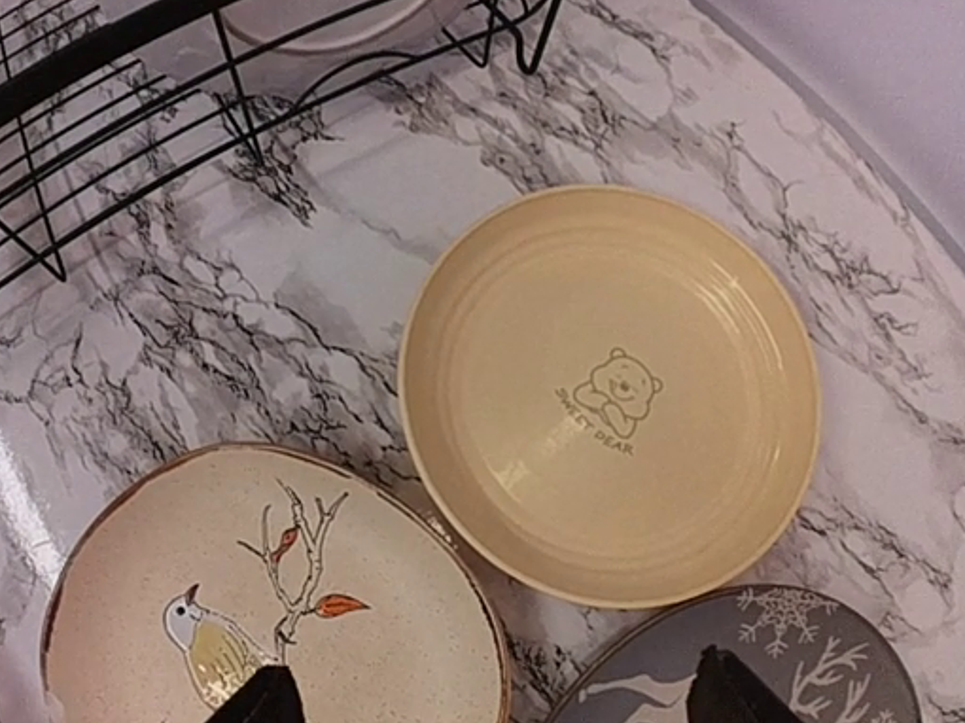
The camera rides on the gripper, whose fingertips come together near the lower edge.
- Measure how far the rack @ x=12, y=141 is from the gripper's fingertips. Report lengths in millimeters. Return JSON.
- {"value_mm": 435}
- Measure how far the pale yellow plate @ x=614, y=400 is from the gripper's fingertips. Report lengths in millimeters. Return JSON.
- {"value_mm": 218}
